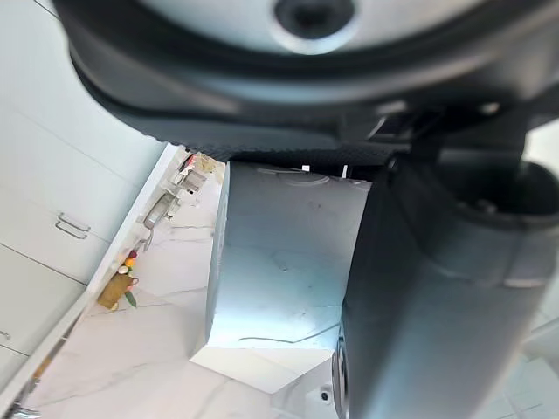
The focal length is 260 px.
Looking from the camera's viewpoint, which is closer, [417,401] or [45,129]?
[417,401]

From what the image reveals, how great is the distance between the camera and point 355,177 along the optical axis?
0.335 feet

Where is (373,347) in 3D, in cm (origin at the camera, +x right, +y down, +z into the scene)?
(2.0, 3.0, 6.3)

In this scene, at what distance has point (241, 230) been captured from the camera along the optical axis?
0.083 meters

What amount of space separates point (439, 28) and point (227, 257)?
73 millimetres

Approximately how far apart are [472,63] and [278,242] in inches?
2.48

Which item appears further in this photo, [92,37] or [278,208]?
[278,208]

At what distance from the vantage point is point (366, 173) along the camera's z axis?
0.330 ft

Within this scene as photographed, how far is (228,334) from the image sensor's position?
0.087m

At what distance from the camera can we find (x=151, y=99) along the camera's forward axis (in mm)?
50

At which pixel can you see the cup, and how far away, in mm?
(279, 263), 85 mm

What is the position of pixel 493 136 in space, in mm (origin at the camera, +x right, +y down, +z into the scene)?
(35, -15, 46)

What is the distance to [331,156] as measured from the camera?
8.6cm

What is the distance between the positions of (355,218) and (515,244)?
0.164 feet

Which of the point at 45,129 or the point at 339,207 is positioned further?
the point at 45,129

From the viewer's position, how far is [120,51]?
0.141 feet

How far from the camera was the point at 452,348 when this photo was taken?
52 millimetres

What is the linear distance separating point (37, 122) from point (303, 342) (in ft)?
4.469
